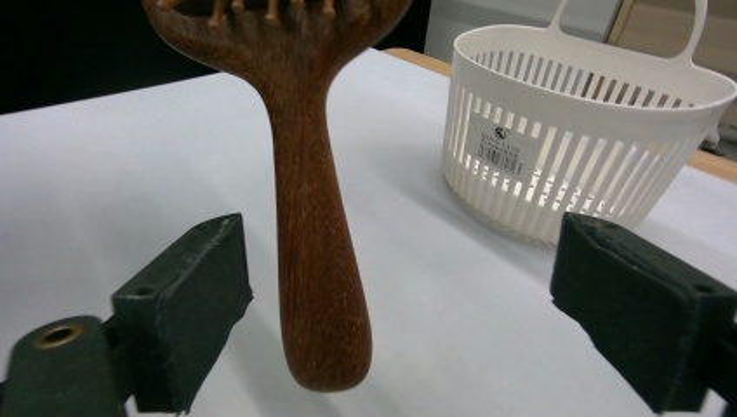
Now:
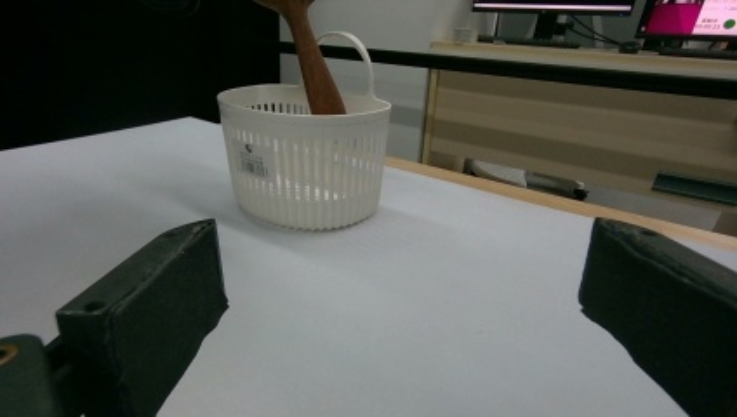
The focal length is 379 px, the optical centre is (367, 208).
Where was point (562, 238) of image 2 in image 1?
out of view
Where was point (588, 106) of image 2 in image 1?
out of view
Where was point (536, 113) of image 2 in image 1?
out of view
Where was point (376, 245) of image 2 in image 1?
hidden
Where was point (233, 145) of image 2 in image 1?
[472, 120]
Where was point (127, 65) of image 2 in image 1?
out of view
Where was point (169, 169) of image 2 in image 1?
[353, 117]
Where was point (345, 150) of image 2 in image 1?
[652, 155]
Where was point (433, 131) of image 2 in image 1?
hidden
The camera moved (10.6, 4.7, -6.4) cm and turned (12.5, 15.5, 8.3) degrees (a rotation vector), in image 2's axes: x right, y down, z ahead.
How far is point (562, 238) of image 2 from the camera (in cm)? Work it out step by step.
Match in image 1: out of view, so can't triangulate
Depth ≈ 33.3 cm
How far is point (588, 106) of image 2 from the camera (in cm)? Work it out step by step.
Match in image 1: out of view, so can't triangulate
Depth ≈ 122.4 cm
